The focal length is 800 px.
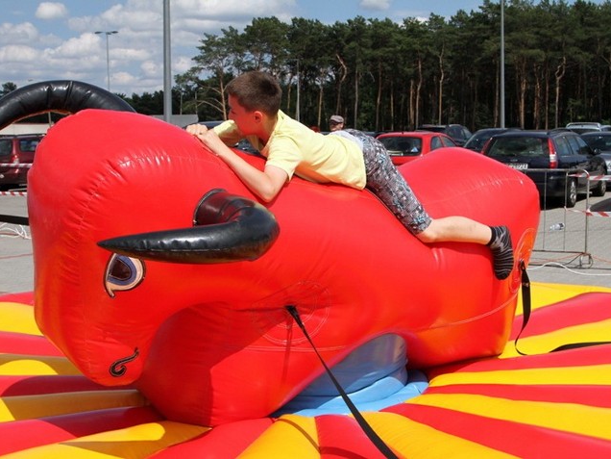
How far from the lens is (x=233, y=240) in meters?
2.45

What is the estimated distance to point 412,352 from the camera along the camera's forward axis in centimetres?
397

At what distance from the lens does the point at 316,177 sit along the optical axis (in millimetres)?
3354

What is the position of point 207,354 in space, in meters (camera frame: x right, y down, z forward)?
(-0.39, 0.49, 3.17)

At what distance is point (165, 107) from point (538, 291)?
737 centimetres

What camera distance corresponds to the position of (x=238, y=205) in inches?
105

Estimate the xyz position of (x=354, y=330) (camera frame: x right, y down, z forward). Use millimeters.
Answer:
(207, 423, 3361)

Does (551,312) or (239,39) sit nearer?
(551,312)

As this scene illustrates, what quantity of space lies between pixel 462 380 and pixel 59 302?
6.63ft

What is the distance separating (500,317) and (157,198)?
2.07 meters

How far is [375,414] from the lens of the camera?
3.44 m

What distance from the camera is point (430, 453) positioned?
9.47ft

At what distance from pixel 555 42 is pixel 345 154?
5029cm

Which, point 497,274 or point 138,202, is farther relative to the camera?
point 497,274

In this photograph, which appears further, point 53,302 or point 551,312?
point 551,312

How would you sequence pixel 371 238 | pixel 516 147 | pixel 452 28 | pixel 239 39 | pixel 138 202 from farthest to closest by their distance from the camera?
pixel 452 28 > pixel 239 39 > pixel 516 147 > pixel 371 238 > pixel 138 202

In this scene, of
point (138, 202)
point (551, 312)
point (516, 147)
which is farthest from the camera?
point (516, 147)

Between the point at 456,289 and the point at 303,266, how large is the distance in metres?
1.00

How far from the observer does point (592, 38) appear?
51594 millimetres

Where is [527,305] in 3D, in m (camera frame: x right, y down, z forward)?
(1.20, 0.41, 4.34)

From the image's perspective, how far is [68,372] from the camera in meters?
3.99

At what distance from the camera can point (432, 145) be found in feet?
55.5

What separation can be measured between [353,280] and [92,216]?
111 cm
